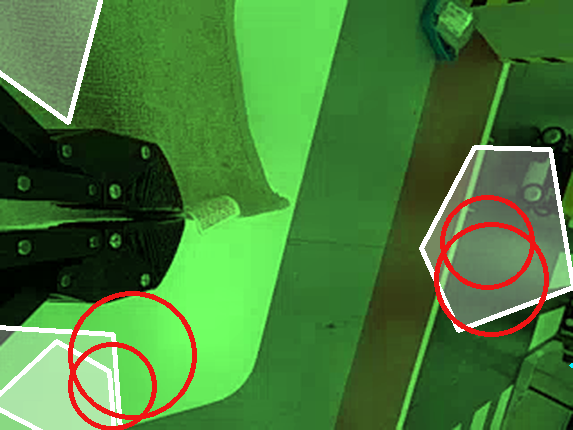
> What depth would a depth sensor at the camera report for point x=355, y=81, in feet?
5.1 ft
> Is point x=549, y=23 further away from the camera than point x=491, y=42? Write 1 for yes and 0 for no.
0
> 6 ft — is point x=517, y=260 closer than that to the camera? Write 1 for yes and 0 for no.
0
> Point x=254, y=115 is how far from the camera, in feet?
1.1 ft
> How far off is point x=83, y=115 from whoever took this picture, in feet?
0.8 ft
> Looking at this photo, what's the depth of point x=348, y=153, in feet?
5.3 ft
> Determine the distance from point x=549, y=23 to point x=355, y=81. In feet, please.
3.8 ft
